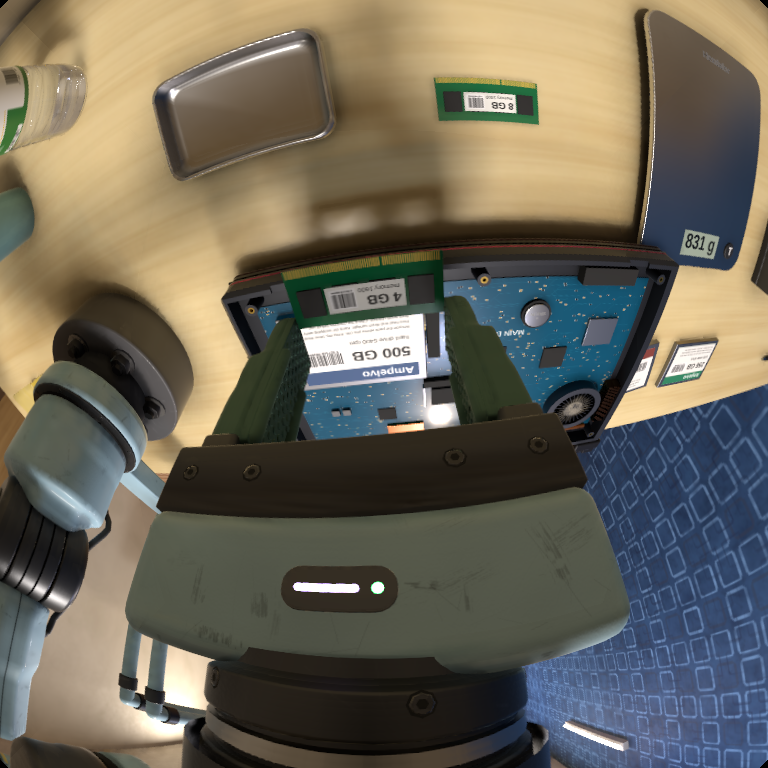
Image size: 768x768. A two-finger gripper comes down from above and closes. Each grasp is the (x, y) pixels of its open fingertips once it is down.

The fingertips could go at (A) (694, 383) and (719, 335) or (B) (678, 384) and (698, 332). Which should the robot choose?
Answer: B

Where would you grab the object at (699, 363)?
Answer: [[676, 385], [701, 332]]

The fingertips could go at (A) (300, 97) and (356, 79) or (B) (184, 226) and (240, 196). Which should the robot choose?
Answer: A

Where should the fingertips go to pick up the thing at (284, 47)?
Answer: [[232, 47], [259, 166]]

